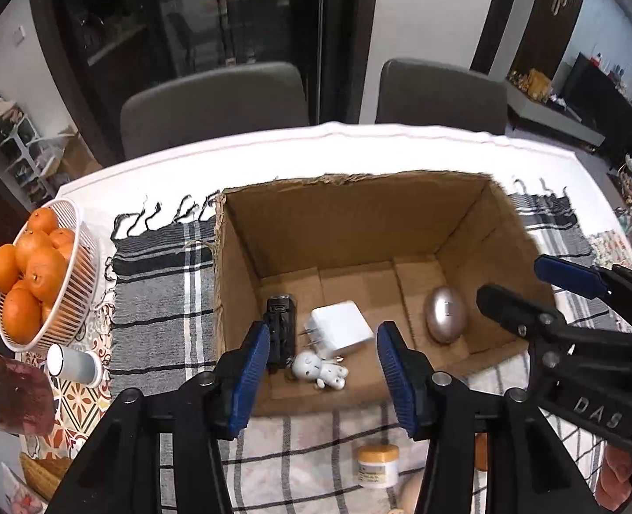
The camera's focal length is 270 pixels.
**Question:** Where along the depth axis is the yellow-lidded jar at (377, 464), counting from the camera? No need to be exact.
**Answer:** 19 cm or so.

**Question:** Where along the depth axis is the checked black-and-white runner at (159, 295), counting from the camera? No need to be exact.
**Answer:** 30 cm or so.

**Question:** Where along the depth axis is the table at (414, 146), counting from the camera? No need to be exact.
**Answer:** 44 cm or so.

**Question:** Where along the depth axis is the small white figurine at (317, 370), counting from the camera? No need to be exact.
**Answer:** 24 cm or so.

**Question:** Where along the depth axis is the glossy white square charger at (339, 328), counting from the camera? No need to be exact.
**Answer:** 25 cm or so.

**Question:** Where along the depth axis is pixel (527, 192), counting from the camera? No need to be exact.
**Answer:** 40 cm or so.

